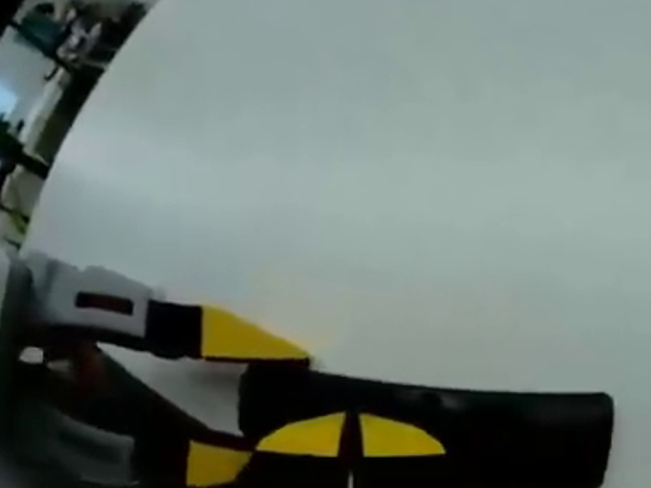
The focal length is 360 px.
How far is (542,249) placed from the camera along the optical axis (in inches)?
5.04

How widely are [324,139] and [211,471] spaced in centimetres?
17.9

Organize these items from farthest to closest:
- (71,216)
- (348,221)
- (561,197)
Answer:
(71,216) > (348,221) > (561,197)

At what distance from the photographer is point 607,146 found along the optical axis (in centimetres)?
12.4

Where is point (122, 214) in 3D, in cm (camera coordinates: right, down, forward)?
(-19.6, -2.7, 31.0)

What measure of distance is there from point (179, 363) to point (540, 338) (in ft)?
0.64

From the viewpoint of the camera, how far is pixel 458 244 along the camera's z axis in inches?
5.80

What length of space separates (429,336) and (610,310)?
2.99 inches

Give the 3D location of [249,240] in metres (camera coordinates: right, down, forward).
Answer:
(-0.044, -0.002, 0.208)

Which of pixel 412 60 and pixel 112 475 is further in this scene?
pixel 412 60

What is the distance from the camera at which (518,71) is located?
159mm

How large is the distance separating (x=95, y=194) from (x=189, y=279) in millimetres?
258

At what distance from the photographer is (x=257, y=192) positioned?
21.9 centimetres

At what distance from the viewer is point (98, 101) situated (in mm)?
555

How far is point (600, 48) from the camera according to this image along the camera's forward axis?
13.6cm

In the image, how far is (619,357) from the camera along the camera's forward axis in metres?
0.10

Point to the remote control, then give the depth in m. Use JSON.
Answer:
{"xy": [485, 422], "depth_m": 0.104}

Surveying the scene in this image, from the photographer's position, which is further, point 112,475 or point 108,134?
point 108,134
